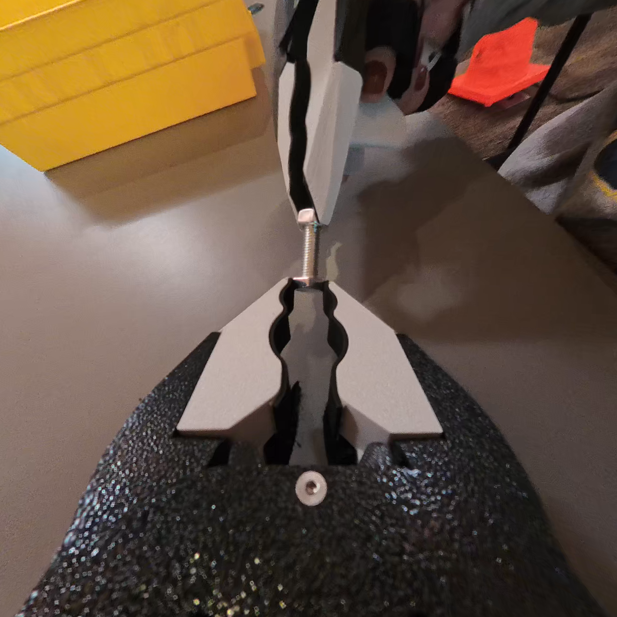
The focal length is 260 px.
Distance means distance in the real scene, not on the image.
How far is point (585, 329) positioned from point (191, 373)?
19.3cm

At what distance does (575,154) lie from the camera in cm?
21.7

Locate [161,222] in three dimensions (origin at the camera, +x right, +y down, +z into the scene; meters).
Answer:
(-0.131, -0.076, 0.231)

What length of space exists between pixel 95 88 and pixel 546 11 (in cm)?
37.0

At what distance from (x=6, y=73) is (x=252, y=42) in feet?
0.696

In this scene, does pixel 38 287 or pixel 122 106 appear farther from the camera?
pixel 122 106

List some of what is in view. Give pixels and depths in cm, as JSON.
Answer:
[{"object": "grey table", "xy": [134, 299], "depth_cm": 20.0}, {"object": "silver bolt", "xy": [308, 249], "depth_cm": 14.0}, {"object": "silver nut", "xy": [306, 214], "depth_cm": 13.9}]

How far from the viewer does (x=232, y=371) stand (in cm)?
7.9

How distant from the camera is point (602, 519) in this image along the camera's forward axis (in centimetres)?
10.8

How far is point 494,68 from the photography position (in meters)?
1.102

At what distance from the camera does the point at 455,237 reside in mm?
175

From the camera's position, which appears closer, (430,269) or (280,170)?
(430,269)

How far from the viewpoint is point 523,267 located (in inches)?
6.23

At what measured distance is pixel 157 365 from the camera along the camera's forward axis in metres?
0.173

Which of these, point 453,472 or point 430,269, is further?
point 430,269

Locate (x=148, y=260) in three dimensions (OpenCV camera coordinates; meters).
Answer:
(-0.133, -0.040, 0.215)

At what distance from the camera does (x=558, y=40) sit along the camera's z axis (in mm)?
1277
